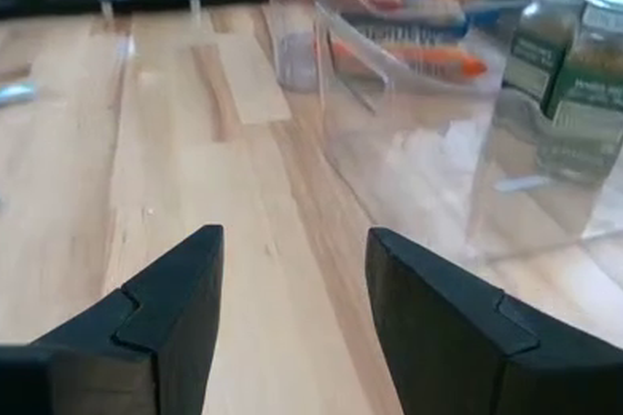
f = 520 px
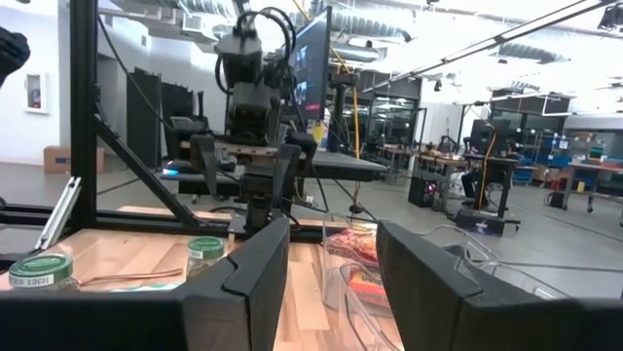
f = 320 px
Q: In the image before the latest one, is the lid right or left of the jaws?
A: right
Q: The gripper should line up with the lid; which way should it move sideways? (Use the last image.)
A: left
